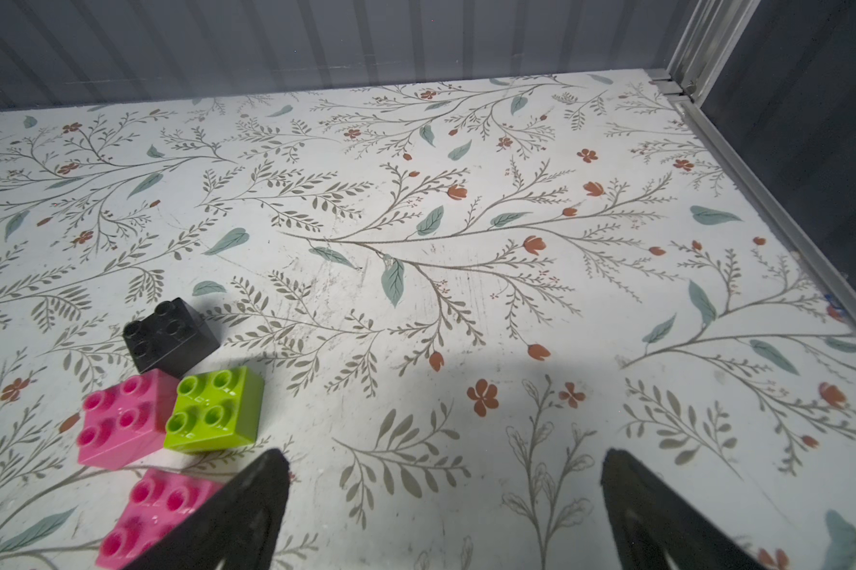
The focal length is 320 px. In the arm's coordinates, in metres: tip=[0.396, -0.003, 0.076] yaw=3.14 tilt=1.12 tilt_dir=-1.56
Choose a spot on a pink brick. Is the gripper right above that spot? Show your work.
Pink brick: at (127, 412)
Going straight down, the gripper lands at: (453, 498)
Gap right in the image ≈ -0.151 m
Gap up in the image ≈ 0.029 m
Image right, in the arm's axes = (cos(yaw), sin(yaw)) = (cos(3.14), sin(3.14)) = (-1.000, 0.002)
Image up, in the arm's axes = (-sin(yaw), cos(yaw)) = (-0.002, -1.000)
Move = gap right * image right + gap up * image up = -0.151 * (-1.000, 0.002) + 0.029 * (-0.002, -1.000) = (0.151, -0.029) m
Goal = tip + move = (0.396, -0.003) + (0.151, -0.029) = (0.547, -0.032) m
Length of the move = sqrt(0.151^2 + (-0.029)^2) = 0.154 m
Lined up (within 0.02 m)? 0.154 >= 0.02, so no
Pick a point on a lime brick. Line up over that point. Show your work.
Lime brick: at (213, 420)
Going straight down, the gripper lands at: (453, 498)
Gap right in the image ≈ -0.111 m
Gap up in the image ≈ 0.027 m
Image right, in the arm's axes = (cos(yaw), sin(yaw)) = (cos(3.14), sin(3.14)) = (-1.000, 0.002)
Image up, in the arm's axes = (-sin(yaw), cos(yaw)) = (-0.002, -1.000)
Move = gap right * image right + gap up * image up = -0.111 * (-1.000, 0.002) + 0.027 * (-0.002, -1.000) = (0.111, -0.027) m
Goal = tip + move = (0.396, -0.003) + (0.111, -0.027) = (0.507, -0.030) m
Length of the move = sqrt(0.111^2 + (-0.027)^2) = 0.114 m
Lined up before moving (within 0.02 m)? 0.114 >= 0.02, so no
